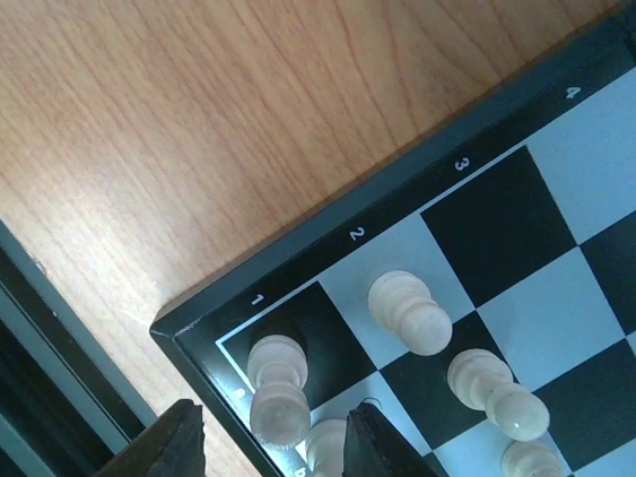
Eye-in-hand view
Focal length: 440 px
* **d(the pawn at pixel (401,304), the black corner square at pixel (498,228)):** 1.5 inches
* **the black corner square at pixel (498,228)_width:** 1.2 inches
